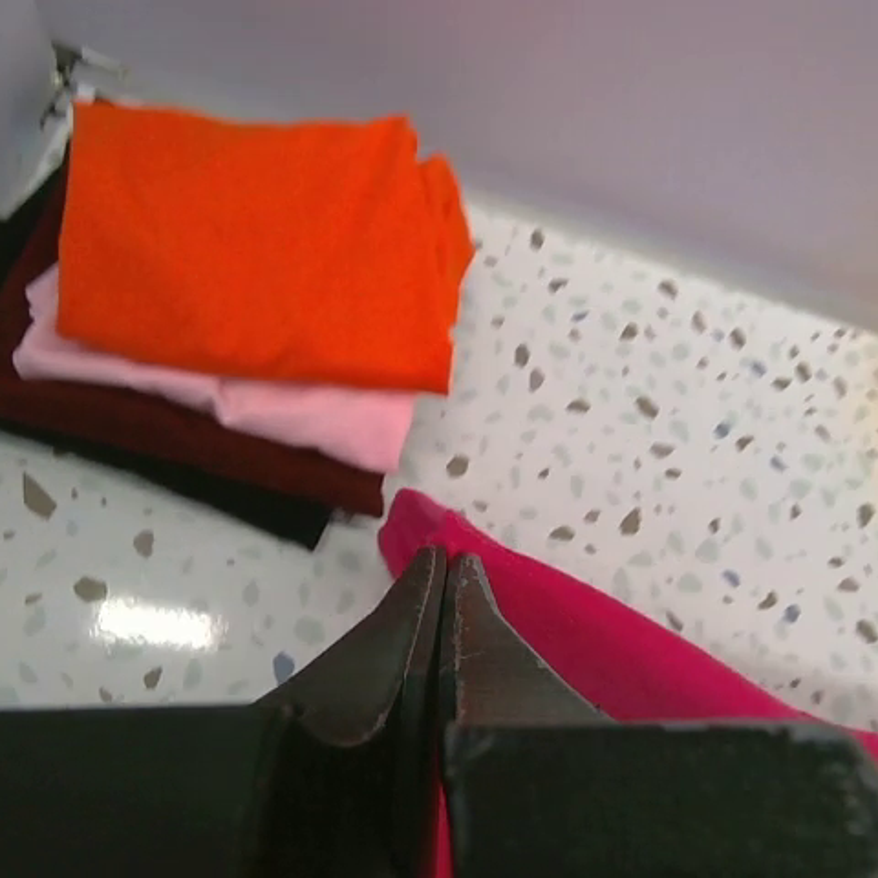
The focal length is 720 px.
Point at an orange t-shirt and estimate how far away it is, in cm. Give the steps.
Pixel: (249, 251)
Edges: (63, 230), (468, 258)
Span in the image = √((468 − 63)² + (258 − 230)²) = 406 px
Physical span ≈ 24.4 cm
Depth = focal length × physical span ÷ span in the image = 720 × 24.4 ÷ 406 = 43.3 cm
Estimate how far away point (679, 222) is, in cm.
64.2
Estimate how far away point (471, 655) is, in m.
0.09
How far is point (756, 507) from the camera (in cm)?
58.3
